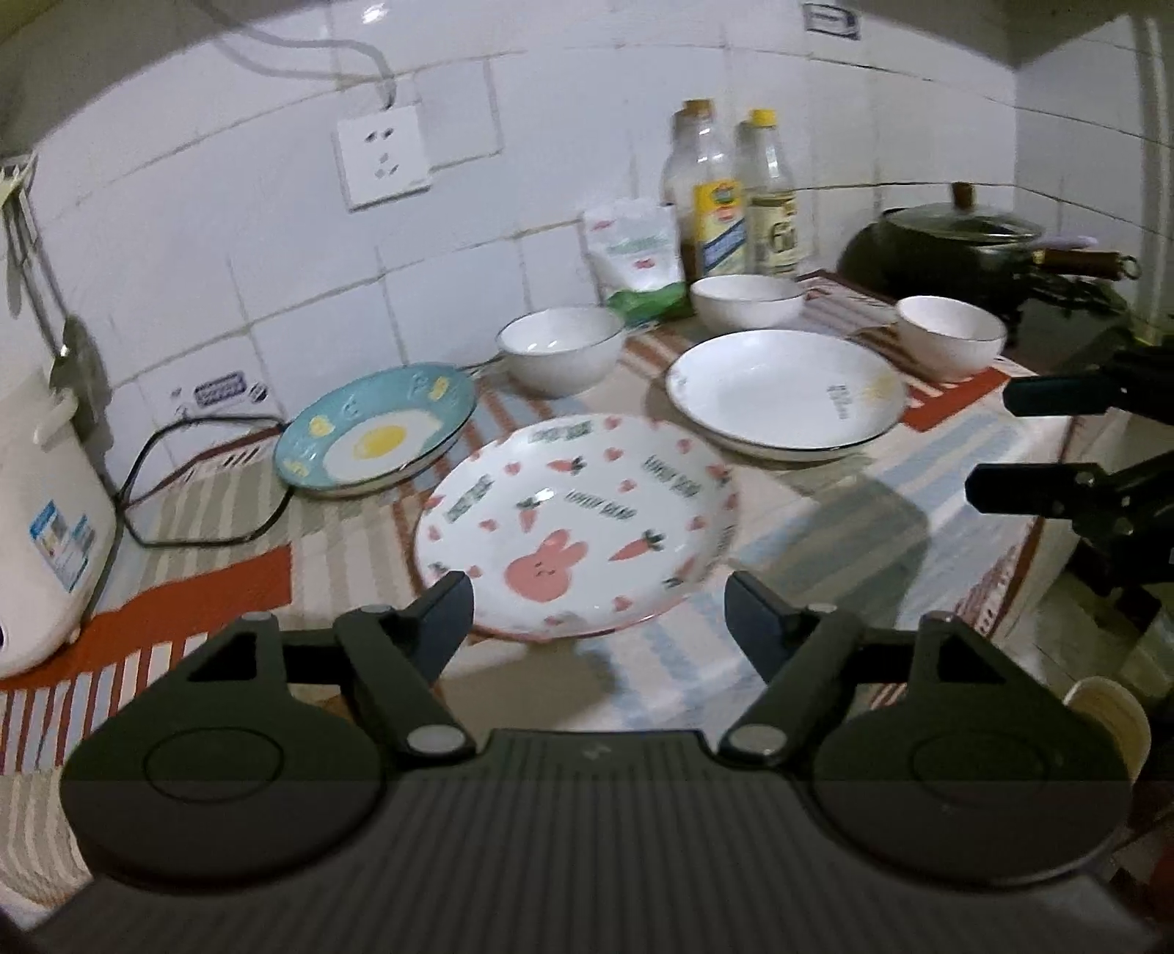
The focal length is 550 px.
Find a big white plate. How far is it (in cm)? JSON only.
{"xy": [580, 525], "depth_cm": 35.2}
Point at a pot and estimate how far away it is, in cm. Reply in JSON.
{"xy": [992, 260], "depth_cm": 52.3}
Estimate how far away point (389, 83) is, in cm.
41.7
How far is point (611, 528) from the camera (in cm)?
34.5
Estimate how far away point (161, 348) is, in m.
0.433
